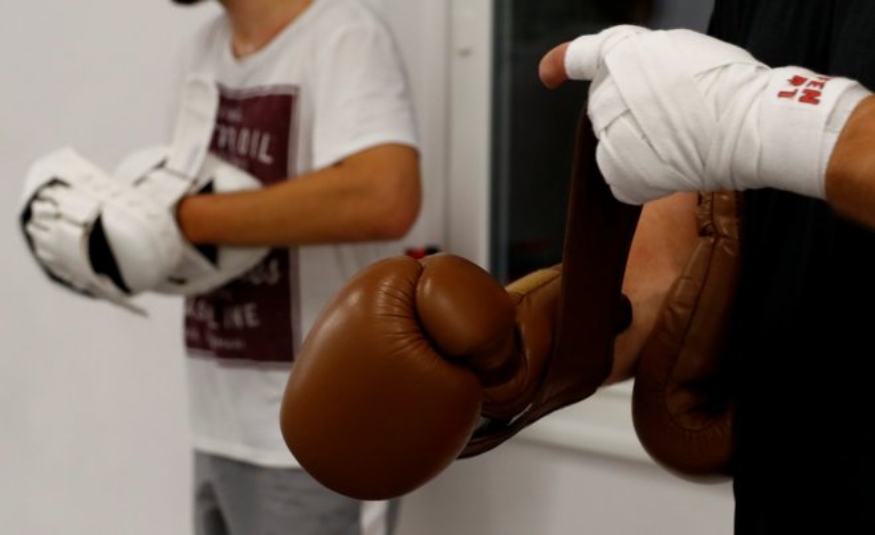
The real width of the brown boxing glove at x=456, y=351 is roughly 14 cm.
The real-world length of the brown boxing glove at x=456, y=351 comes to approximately 27 cm.
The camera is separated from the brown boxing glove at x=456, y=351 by 101 cm.
